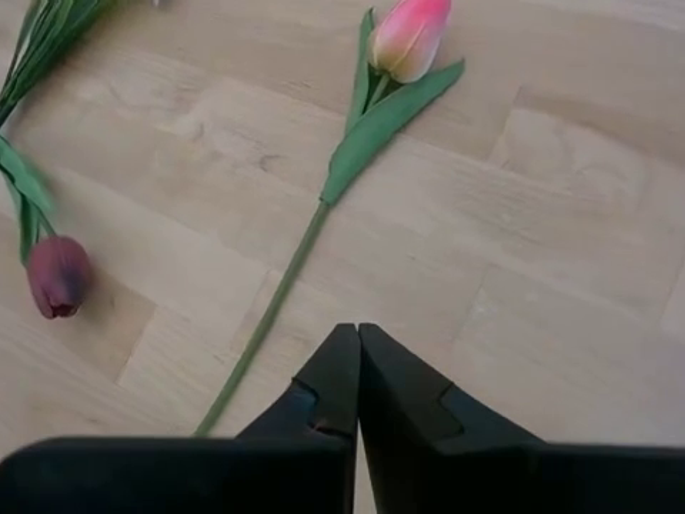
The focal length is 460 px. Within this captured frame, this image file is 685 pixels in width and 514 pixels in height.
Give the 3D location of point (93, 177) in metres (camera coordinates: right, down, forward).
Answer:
(-0.159, -0.051, 0.284)

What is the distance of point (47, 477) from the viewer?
0.03 meters

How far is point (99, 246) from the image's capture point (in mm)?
269

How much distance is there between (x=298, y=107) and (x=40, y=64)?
191mm

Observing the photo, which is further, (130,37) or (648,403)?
(130,37)

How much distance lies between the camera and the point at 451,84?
24.9 cm

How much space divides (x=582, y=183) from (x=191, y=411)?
22.2 cm

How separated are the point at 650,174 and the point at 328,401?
21.6 centimetres

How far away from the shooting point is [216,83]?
0.28m

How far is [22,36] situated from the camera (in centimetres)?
30.3

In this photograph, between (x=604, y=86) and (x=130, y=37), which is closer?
(x=604, y=86)

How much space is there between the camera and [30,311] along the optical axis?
0.877 ft

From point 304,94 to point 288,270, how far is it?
0.10 m

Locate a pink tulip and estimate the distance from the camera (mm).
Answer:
(413,36), 223 mm

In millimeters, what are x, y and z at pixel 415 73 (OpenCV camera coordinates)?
(37, -93, 235)

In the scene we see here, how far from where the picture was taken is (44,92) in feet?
1.02

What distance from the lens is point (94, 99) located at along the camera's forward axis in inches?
11.83

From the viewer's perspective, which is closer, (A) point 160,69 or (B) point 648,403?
(B) point 648,403
